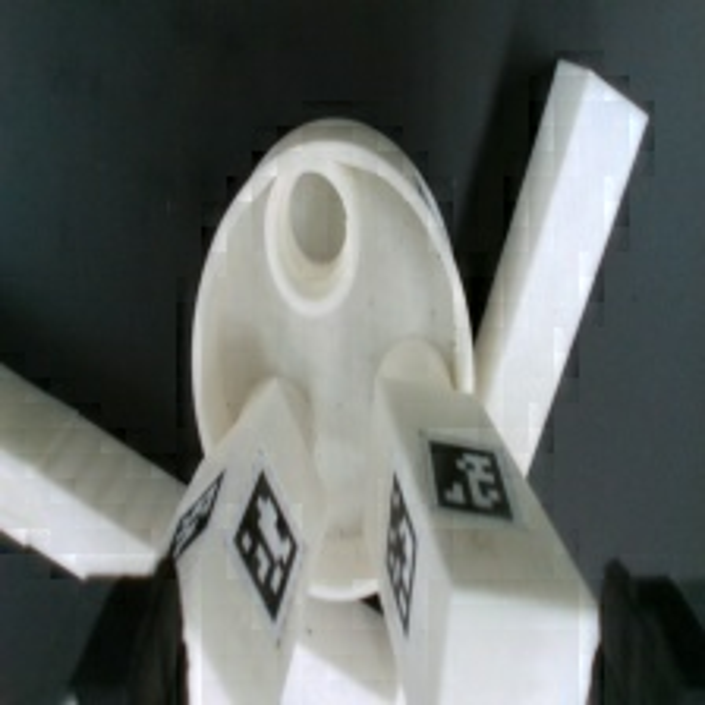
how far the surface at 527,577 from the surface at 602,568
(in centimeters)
Roughly 12.7 cm in a straight line.
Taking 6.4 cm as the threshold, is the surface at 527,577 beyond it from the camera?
yes
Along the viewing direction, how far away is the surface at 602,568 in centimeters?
Its depth is about 22.3 cm.
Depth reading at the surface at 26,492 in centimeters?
Around 19.5 cm.
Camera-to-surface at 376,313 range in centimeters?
Close to 19.6 cm.
